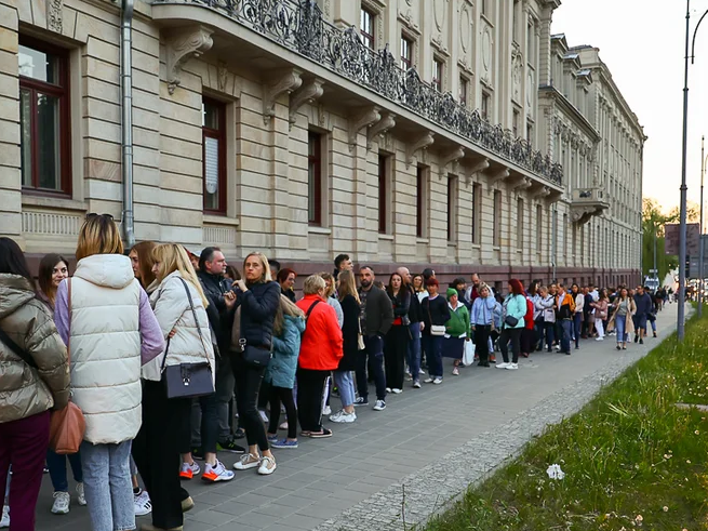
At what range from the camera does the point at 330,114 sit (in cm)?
1930

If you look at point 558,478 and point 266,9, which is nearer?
point 558,478

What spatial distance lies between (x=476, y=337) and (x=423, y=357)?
2.07 metres

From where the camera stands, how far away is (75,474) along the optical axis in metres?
6.27

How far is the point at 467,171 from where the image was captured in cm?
2952

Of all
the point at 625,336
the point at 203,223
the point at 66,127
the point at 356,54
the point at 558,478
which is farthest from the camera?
the point at 625,336

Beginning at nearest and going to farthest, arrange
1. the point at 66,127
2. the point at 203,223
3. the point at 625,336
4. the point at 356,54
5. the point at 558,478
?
the point at 558,478 < the point at 66,127 < the point at 203,223 < the point at 356,54 < the point at 625,336

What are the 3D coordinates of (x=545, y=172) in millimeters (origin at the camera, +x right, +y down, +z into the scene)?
(9016, -4372, 38521)

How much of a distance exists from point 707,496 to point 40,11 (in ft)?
34.4

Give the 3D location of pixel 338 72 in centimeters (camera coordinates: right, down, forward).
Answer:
(-37, -431, 1792)

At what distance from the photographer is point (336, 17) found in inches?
778

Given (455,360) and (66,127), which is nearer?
(66,127)

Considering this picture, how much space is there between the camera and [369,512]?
20.5ft

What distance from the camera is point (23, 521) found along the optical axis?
13.7 feet

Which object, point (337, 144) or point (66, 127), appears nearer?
point (66, 127)

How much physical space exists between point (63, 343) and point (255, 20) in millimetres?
11843

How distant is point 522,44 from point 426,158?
15583 millimetres

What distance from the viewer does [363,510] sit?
20.6ft

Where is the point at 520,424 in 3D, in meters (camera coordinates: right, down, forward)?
(2.22, 2.13, 10.61)

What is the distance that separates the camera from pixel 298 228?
17.9 metres

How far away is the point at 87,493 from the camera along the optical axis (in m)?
4.67

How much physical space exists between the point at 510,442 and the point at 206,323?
5038 millimetres

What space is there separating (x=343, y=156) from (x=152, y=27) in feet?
24.2
